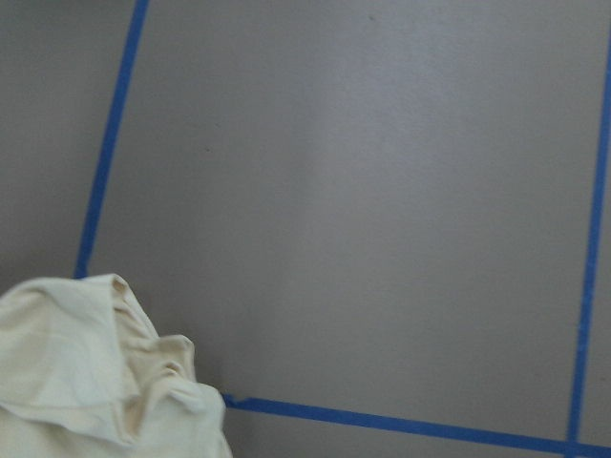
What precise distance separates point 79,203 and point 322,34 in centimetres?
23.6

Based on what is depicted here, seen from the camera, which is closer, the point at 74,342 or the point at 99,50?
the point at 74,342

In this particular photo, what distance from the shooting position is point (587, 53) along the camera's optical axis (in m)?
0.39

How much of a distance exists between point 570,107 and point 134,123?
0.36 meters

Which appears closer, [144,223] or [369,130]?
[144,223]

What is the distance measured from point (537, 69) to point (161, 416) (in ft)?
1.31

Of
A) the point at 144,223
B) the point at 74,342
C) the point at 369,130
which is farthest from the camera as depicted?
the point at 369,130

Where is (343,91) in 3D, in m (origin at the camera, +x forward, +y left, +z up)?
(0.364, -0.030, 0.113)

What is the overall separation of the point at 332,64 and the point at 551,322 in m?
0.28

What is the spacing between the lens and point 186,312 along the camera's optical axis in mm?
334

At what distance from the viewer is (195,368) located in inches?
13.02

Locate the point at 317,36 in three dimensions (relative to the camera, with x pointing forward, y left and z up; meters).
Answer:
(0.367, -0.009, 0.159)

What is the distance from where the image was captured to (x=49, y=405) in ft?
0.86

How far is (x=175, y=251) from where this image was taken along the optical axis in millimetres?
339

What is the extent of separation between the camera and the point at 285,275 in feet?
1.13

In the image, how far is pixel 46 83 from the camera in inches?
13.54

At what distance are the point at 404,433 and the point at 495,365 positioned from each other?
0.09 metres

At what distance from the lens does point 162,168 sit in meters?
0.34

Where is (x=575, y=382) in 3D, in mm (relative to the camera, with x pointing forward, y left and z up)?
(353, -215, -124)

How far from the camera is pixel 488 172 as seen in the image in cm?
36.6

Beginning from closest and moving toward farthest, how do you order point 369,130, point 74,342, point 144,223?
point 74,342
point 144,223
point 369,130

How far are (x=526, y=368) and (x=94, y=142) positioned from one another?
15.09 inches
